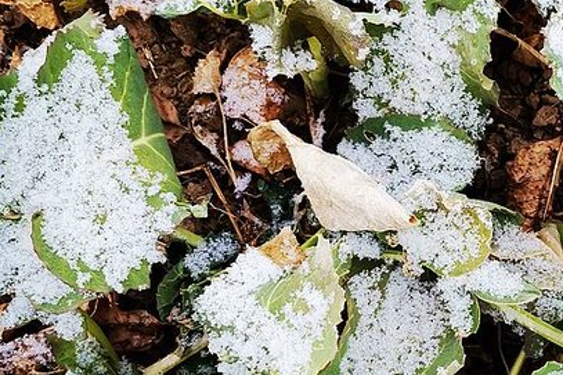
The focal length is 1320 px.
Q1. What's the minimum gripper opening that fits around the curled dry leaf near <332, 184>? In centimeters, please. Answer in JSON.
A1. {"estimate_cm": 2.3}

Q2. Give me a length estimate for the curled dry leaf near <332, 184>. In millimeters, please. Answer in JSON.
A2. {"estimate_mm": 66}

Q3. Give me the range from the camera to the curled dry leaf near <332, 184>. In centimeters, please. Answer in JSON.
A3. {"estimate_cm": 47.6}

